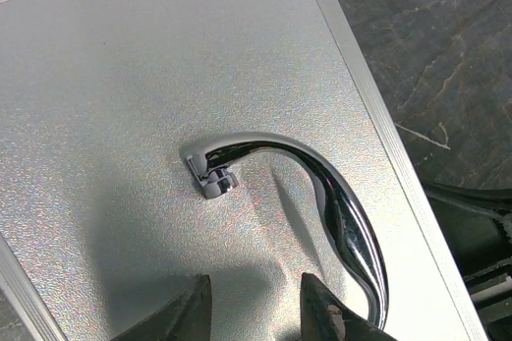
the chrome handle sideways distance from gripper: 3.2 cm right
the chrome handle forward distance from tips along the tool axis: 1.4 cm
